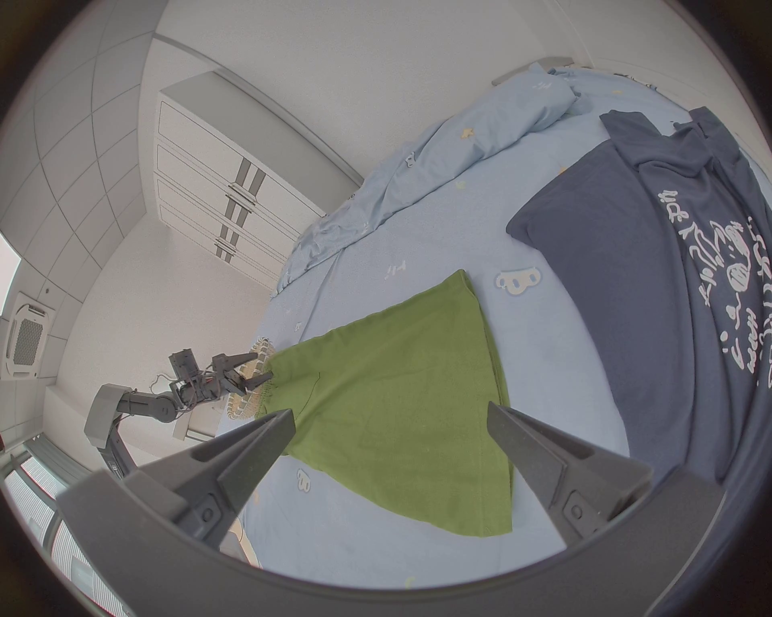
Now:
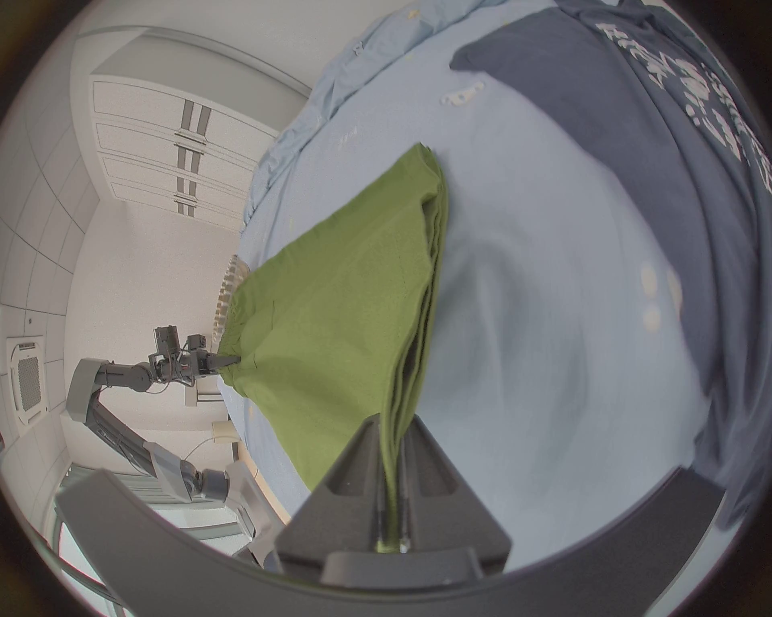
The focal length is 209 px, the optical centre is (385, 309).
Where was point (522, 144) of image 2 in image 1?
[566, 377]
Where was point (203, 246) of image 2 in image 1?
[233, 292]
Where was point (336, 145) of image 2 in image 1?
[383, 270]
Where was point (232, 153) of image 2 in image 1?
[278, 220]
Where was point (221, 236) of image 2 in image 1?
[252, 287]
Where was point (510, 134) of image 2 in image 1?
[558, 359]
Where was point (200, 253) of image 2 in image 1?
[229, 298]
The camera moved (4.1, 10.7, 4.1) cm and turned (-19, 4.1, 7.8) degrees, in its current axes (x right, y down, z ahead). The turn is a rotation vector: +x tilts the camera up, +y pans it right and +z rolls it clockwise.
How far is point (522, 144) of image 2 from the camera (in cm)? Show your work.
Same point in image 1: (566, 377)
Lens distortion: too large to triangulate
Depth ≈ 10.9 cm
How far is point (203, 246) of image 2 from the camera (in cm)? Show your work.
Same point in image 1: (233, 292)
Lens distortion: too large to triangulate
Depth ≈ 194.4 cm
